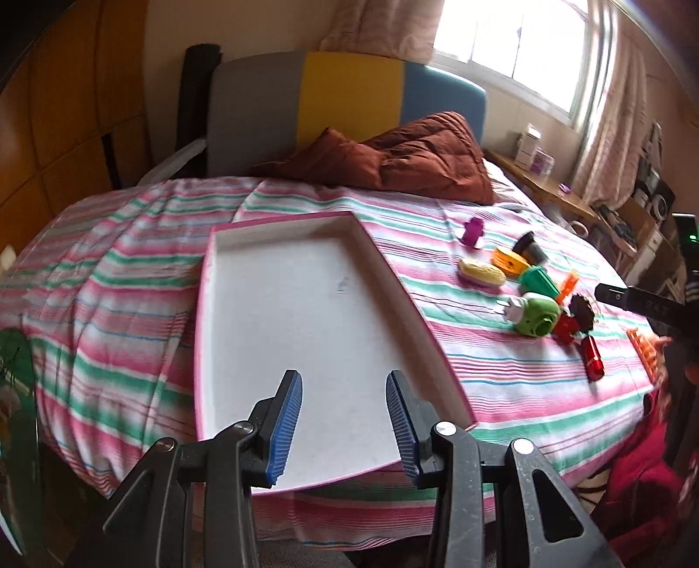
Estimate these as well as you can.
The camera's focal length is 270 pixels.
Could you estimate how far the shallow rectangular tray near (437, 350) is from the camera? Approx. 20.7 cm.
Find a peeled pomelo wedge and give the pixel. No peeled pomelo wedge in this image.
At which pixel can you see a dark cylinder, and how far away, in centimetres? (530, 247), 36.8 cm
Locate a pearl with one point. No pearl in this image.
Estimate the distance from the camera to the spot at (180, 349). Approx. 21.2 cm.
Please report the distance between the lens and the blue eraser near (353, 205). Not found.
